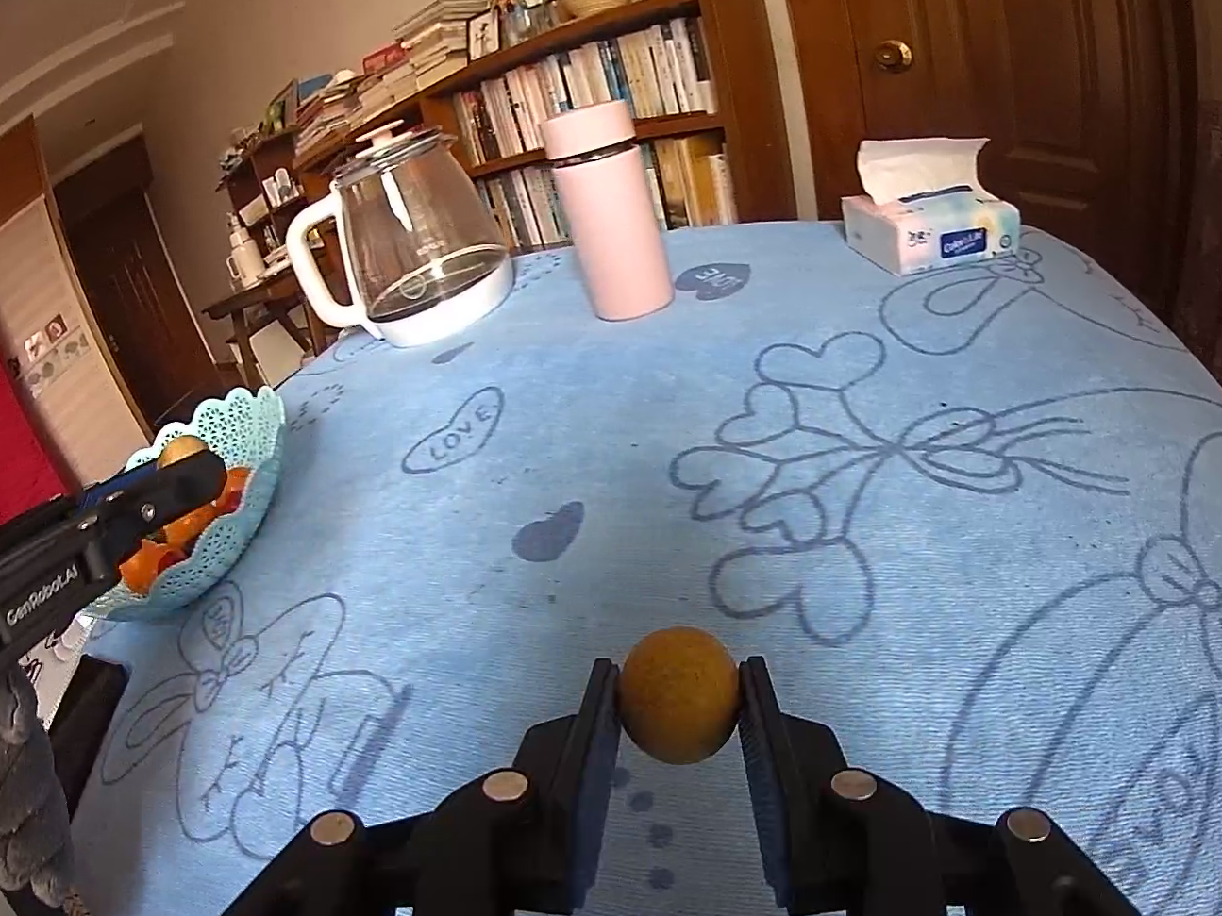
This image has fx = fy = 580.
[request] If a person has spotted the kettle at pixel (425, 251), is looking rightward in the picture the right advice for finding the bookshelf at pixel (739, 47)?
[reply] yes
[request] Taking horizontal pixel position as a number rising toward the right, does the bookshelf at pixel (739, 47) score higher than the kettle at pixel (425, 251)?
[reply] yes
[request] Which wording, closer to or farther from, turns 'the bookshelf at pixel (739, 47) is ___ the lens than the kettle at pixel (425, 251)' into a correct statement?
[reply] farther from
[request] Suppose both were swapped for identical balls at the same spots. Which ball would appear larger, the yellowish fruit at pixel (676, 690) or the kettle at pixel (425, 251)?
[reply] the yellowish fruit
